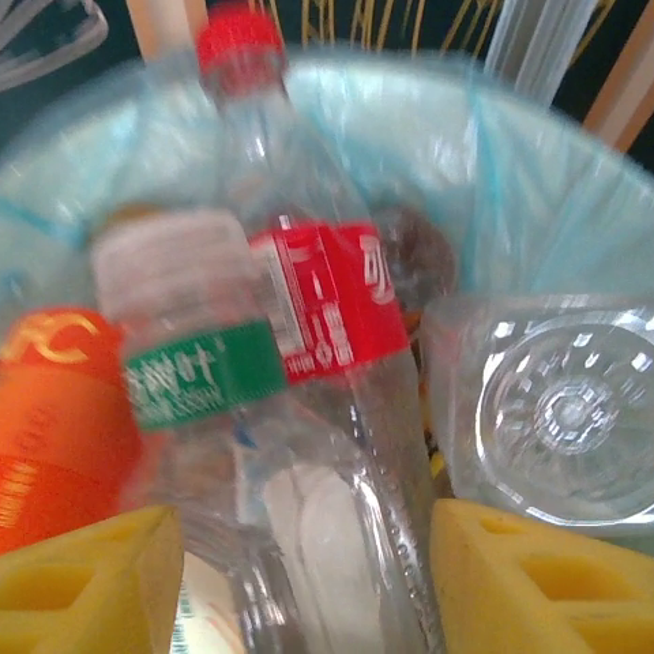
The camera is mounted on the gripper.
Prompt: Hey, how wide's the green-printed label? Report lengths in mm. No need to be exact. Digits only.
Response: 19

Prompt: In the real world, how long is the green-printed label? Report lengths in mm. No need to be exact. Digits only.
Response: 38

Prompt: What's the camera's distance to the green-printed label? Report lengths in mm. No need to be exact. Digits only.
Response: 125

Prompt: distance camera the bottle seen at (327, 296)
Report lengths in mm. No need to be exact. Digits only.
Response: 158

